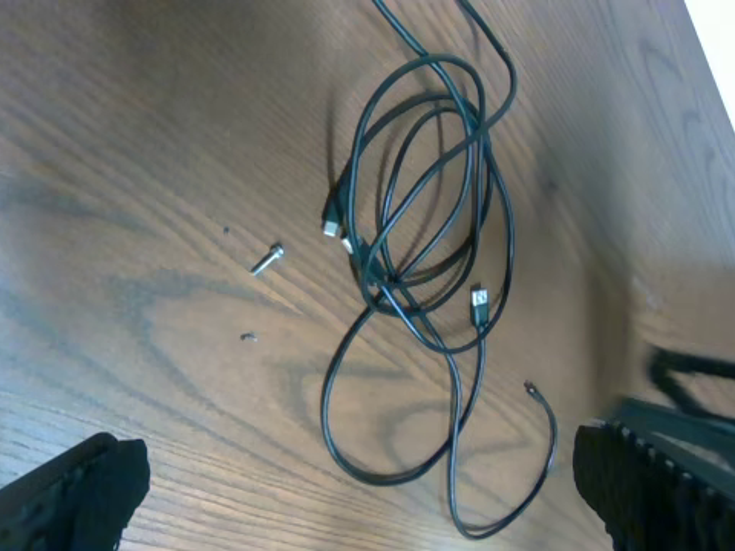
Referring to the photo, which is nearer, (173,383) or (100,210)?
(100,210)

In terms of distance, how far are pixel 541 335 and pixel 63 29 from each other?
43.7cm

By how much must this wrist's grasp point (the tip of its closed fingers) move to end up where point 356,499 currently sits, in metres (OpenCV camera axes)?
(-0.006, 0.132, 0.271)

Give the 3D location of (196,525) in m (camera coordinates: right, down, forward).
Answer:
(-0.102, 0.149, 0.291)

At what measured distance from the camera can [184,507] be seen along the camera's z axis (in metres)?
0.285

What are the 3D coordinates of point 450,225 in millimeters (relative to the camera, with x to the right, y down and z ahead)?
(64, -38, 388)

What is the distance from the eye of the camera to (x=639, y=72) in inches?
20.92

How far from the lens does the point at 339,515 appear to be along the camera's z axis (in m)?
0.357

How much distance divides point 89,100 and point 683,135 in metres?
0.652

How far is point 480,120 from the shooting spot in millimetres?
387

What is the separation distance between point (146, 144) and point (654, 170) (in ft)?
1.828

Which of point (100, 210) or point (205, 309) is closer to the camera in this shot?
point (100, 210)

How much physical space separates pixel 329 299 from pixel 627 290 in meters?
0.408

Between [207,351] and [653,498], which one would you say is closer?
[653,498]

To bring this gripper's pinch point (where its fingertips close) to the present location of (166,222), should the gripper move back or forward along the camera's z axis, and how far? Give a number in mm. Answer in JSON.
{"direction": "forward", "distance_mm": 163}

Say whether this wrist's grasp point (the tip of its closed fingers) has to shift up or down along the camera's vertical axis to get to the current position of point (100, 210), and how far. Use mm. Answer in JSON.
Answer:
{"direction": "up", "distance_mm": 66}

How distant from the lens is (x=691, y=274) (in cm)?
68.6

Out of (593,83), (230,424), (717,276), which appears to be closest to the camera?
(230,424)

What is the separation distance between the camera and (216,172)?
271mm

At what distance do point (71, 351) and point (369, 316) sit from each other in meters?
0.183

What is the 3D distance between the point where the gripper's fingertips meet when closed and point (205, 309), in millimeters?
203

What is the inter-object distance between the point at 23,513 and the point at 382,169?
30.2 cm

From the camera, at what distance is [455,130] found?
0.378m

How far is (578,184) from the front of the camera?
19.19 inches

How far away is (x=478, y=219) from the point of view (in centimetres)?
40.2

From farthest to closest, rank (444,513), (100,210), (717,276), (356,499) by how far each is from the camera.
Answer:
(717,276) → (444,513) → (356,499) → (100,210)

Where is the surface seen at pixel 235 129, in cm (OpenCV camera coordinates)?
(-7.4, -8.1, 27.4)
